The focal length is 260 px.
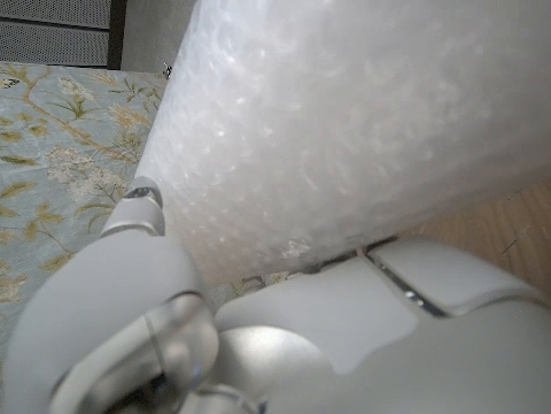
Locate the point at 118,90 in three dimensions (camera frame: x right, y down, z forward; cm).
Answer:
(-46.0, -31.3, 72.3)

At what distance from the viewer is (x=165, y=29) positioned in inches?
48.45

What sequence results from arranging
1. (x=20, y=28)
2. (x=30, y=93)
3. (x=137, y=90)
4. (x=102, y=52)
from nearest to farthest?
(x=30, y=93) < (x=137, y=90) < (x=20, y=28) < (x=102, y=52)

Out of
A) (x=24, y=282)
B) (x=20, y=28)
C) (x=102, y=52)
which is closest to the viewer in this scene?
(x=24, y=282)

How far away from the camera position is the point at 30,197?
1.295 feet

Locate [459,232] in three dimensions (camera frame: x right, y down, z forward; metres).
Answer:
(0.219, 0.029, 0.322)

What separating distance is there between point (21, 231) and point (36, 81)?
421 mm

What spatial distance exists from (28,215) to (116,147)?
24.0 centimetres

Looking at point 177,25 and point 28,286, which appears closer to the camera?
point 28,286

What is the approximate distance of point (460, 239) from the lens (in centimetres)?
30.7

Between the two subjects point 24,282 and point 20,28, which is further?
point 20,28

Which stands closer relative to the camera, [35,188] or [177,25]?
[35,188]

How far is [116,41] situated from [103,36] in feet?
0.232

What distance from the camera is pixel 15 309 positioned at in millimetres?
313

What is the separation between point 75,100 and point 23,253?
40.9 cm

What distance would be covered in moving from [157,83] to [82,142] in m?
0.450

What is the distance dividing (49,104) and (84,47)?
1.075m

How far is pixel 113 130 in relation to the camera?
60.1 cm

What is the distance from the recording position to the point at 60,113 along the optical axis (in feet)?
1.776

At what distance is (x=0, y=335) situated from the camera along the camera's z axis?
0.962ft

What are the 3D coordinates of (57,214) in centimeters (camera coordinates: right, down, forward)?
(-36.9, 1.2, 40.6)

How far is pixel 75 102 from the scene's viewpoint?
1.937ft

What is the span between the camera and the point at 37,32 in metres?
1.128
